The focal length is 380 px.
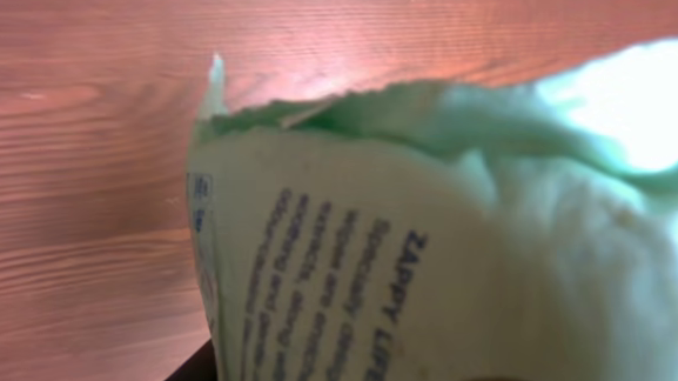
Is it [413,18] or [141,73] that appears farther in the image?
[413,18]

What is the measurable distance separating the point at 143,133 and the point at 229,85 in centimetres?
8.1

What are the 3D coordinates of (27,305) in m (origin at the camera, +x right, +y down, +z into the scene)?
(-0.254, 0.093, 0.302)

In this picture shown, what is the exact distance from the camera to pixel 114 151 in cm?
30.6

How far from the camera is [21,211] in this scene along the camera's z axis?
29.4cm

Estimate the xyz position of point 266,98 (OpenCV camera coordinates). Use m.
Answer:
(-0.063, -0.080, 0.332)

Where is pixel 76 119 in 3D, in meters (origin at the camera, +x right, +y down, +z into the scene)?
(-0.207, -0.056, 0.296)

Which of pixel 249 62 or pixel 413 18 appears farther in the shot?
pixel 413 18

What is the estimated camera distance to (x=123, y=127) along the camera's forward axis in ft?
1.002

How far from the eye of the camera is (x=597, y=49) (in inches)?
16.31

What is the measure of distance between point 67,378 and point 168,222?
15.8 centimetres

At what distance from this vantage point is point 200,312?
339 millimetres

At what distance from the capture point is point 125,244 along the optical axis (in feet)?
1.037

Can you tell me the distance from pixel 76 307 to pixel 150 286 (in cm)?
6.0

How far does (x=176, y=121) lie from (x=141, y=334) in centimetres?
18.8

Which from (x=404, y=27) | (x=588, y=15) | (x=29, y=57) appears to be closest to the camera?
(x=29, y=57)

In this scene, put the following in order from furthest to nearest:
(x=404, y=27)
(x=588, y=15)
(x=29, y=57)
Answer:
(x=588, y=15) > (x=404, y=27) > (x=29, y=57)

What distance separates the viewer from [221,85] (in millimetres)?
321

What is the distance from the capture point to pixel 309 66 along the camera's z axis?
33.8 cm

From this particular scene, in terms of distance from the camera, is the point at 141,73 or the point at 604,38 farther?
the point at 604,38

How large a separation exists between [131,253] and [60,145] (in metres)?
0.102

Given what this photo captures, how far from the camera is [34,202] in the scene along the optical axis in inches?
11.62

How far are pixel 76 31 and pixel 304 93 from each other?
0.182 m
